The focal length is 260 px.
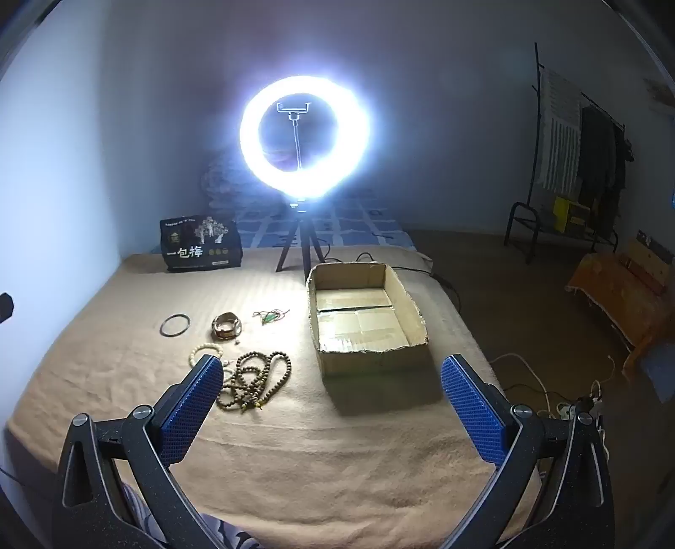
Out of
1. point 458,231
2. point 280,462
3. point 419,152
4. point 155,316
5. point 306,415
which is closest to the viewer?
point 280,462

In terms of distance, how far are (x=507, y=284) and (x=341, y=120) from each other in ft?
4.315

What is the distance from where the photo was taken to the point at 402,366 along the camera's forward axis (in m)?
0.373

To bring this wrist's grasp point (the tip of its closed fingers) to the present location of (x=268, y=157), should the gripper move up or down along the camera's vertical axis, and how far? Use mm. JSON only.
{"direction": "up", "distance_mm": 308}

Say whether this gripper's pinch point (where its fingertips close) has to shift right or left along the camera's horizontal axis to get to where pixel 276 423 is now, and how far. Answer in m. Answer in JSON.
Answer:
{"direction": "left", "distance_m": 0.077}

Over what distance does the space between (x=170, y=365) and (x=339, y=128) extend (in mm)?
555

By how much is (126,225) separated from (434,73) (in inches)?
79.60

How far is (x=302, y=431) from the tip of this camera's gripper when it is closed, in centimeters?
23.7

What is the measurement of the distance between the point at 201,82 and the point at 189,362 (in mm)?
1495

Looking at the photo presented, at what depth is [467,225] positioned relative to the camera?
1876 mm

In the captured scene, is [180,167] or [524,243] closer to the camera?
[180,167]

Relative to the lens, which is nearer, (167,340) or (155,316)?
(167,340)

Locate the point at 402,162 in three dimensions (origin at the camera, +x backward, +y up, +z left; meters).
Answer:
(-1.655, 0.833, -0.497)

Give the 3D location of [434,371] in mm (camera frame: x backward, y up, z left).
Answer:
(-383, -148, -167)

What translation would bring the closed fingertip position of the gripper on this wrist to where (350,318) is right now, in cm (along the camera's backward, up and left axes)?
(-36.6, -3.6, -3.4)

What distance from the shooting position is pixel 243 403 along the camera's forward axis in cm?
33.2

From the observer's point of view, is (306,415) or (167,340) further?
(167,340)

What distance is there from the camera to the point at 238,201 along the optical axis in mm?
1268

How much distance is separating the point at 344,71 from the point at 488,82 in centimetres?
110.5

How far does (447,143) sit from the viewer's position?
1562 millimetres

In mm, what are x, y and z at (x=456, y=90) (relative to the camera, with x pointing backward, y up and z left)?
(-1341, 1374, -899)

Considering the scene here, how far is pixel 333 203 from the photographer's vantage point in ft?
4.317

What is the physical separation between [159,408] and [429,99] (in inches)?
79.48

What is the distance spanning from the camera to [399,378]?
374 millimetres

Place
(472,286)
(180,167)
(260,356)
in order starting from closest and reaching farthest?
(260,356) < (180,167) < (472,286)

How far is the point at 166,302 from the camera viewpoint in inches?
21.21

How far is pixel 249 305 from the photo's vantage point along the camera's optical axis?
1.766ft
